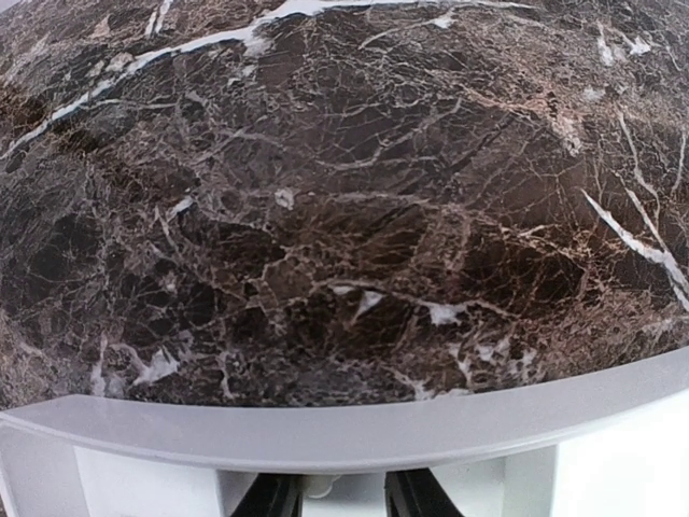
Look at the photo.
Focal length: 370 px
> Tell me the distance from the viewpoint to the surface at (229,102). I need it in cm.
Roughly 12.2 cm.
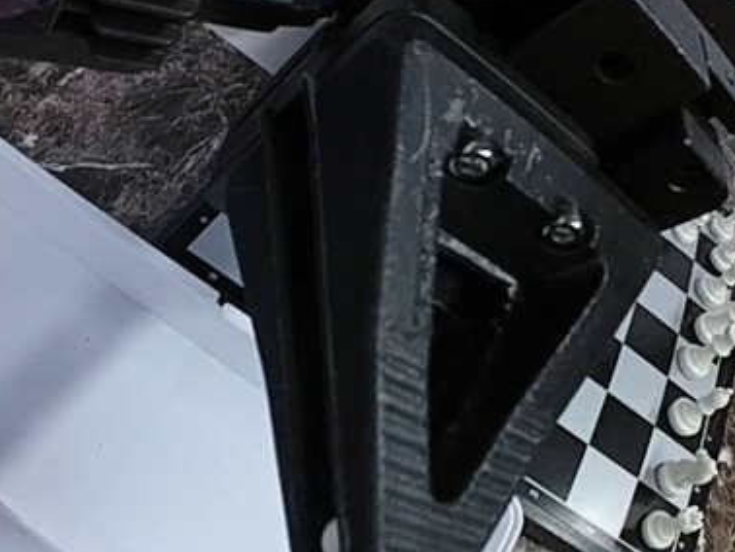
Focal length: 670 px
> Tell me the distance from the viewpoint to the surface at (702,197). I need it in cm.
Roughly 11.0 cm.
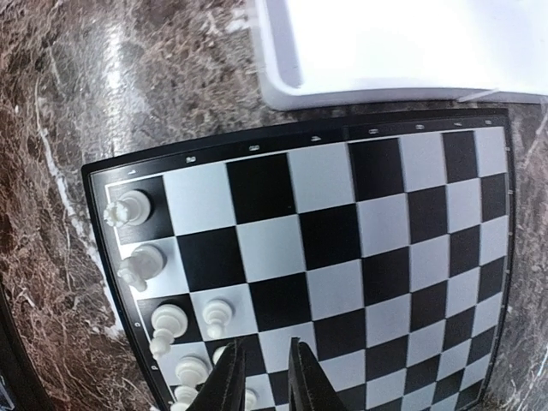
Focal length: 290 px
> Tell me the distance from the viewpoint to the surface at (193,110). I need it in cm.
Roughly 15.2 cm.
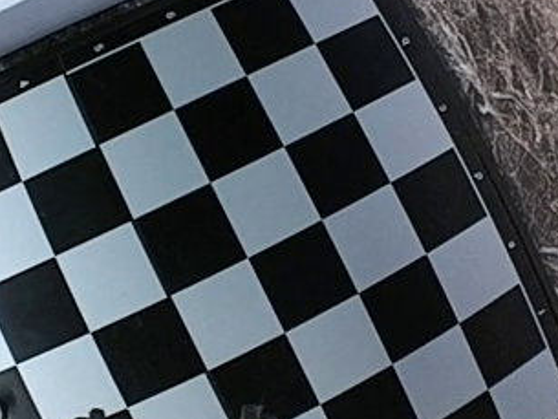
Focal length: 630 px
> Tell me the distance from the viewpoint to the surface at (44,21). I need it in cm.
Roughly 22.7 cm.
